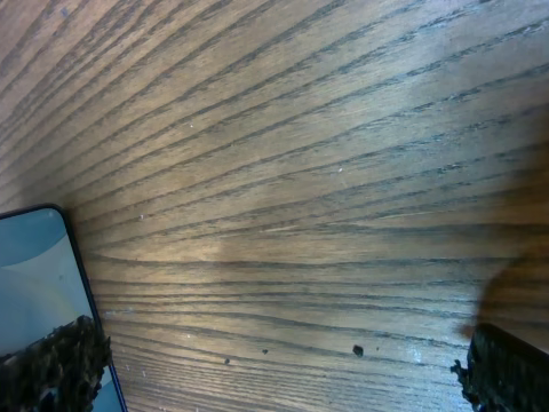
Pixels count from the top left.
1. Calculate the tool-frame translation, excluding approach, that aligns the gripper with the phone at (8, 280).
left: 12.6 cm, down: 2.8 cm
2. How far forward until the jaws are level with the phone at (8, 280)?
6.2 cm
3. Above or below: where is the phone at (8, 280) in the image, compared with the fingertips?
above
